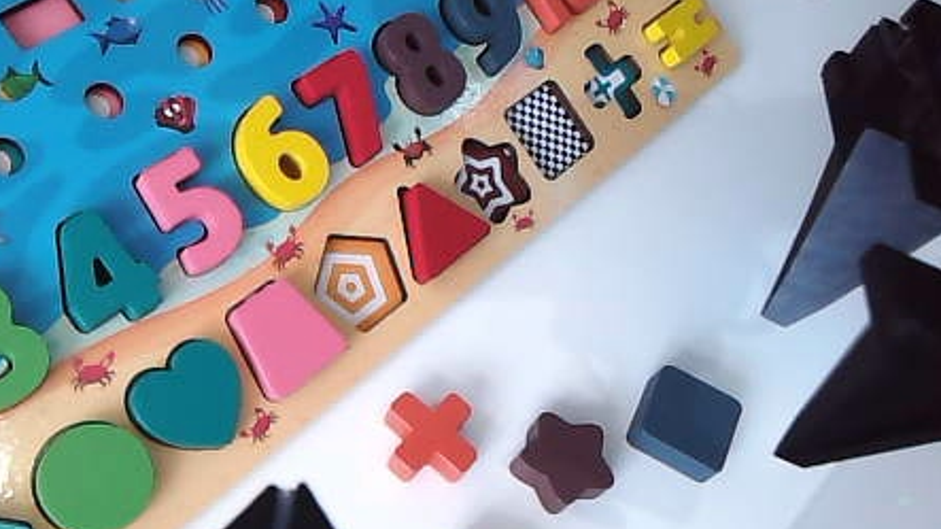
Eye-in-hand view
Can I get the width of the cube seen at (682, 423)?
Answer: Roughly 3 centimetres.
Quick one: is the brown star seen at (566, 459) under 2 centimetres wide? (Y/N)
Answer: N.
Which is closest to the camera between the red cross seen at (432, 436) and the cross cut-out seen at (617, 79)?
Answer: The red cross.
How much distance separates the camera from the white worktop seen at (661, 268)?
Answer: Roughly 38 centimetres.
